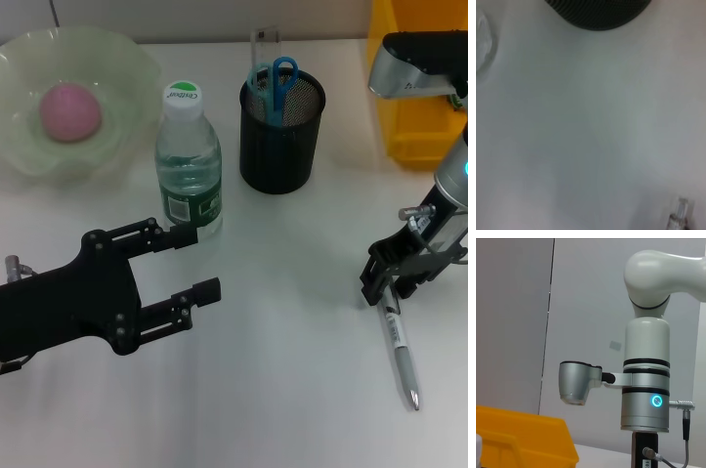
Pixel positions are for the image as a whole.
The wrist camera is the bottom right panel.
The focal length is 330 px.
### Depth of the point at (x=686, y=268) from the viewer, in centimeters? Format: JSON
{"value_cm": 41.0}

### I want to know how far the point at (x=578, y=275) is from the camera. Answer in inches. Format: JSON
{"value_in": 35.1}

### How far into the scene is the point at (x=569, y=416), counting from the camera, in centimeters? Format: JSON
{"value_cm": 89.8}

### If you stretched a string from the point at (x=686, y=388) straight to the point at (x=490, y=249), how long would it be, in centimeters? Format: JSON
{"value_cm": 54.4}

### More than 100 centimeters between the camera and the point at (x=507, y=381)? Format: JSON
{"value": false}

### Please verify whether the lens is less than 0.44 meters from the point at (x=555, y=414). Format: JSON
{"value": false}

